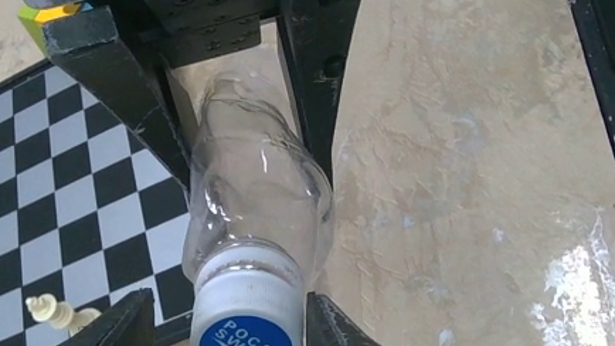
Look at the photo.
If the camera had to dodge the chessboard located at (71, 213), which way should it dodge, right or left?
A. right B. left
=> A.
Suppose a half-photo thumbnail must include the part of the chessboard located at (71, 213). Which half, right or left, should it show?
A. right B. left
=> B.
